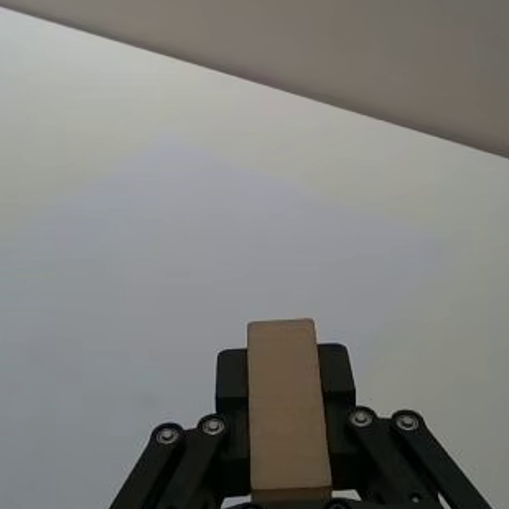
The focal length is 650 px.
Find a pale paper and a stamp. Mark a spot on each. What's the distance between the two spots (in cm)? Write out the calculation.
Pale paper: at (186, 251), depth ~ 35.9 cm
Stamp: at (284, 406), depth ~ 15.1 cm
Offset across the image ~ 5.1 cm
Depth offset = 35.9 - 15.1 = 20.8 cm
Total distance = sqrt(offset across the image**2 + depth offset**2) = sqrt(5.1**2 + 20.8**2) = 21.4 cm
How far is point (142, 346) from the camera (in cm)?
30.2
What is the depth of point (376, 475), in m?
0.14
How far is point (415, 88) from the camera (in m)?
0.47
